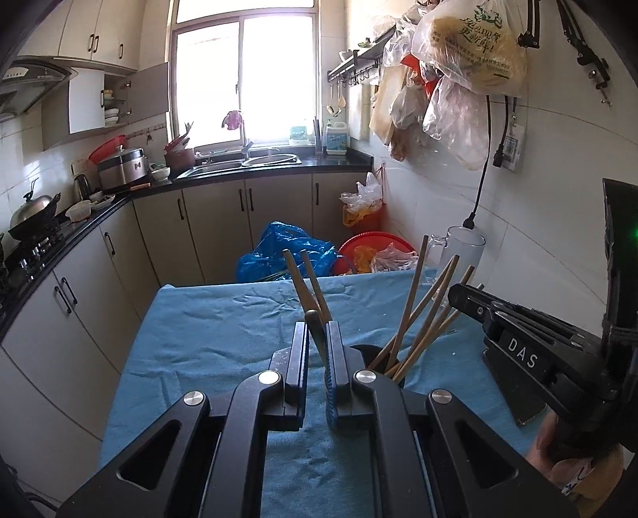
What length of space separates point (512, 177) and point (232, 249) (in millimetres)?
1402

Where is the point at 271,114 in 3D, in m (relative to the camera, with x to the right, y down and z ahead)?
(-0.339, -1.128, 1.560)

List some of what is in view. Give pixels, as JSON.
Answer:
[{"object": "holder", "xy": [365, 350]}, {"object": "wooden chopstick", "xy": [304, 295]}]

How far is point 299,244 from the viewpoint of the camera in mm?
804

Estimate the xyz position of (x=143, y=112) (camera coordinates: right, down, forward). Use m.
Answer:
(-1.312, -1.150, 1.226)

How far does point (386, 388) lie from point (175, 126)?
6.795 feet

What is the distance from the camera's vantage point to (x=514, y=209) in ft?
1.431

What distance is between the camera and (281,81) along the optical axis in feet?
4.699

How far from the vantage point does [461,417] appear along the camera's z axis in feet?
0.168

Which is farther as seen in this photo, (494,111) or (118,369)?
(118,369)

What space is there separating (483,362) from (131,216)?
1656 mm

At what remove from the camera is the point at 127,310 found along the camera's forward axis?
40.37 inches

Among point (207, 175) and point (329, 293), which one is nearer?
point (329, 293)

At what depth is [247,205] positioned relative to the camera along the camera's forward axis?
50.81 inches

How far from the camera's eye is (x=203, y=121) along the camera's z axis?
1.486m

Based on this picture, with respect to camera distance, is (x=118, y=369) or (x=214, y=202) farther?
(x=214, y=202)

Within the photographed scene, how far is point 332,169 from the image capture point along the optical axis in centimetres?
126.3

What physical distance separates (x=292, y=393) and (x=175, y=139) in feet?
5.891
